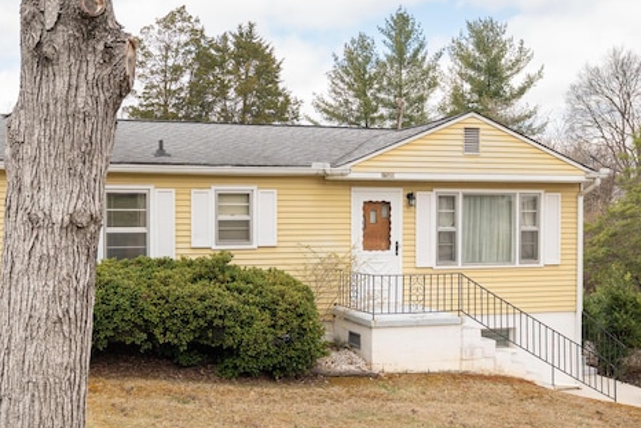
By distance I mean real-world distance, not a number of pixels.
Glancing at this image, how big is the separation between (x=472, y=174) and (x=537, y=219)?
1824 millimetres

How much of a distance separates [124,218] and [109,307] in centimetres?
246

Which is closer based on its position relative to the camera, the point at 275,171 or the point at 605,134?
the point at 275,171

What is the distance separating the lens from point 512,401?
9.09 meters

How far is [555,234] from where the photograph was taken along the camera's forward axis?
507 inches

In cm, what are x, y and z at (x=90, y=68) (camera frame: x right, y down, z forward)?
(-122, -77, 342)

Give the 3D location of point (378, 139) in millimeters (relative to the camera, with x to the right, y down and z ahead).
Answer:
(1119, -1431, 12787)

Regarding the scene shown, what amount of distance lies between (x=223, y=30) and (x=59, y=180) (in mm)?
32064

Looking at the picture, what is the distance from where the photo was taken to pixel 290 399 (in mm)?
8098

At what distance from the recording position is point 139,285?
8725mm

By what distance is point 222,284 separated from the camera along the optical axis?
30.1ft

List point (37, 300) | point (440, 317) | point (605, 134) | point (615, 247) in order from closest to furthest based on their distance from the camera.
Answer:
point (37, 300) → point (440, 317) → point (615, 247) → point (605, 134)

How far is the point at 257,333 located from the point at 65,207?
5.77 metres

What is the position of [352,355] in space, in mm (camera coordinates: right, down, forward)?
(502, 2227, 10441)

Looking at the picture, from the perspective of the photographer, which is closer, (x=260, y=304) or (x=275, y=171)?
(x=260, y=304)

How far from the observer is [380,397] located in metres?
8.65

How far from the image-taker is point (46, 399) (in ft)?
10.8

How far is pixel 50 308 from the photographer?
130 inches

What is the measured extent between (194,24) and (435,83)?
12539 mm

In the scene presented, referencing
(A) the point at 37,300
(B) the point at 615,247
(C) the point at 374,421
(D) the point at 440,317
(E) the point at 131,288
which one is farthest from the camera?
(B) the point at 615,247

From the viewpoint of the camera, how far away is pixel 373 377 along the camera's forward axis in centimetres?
981

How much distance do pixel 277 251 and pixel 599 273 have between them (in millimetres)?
9568

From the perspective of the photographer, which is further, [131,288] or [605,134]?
[605,134]
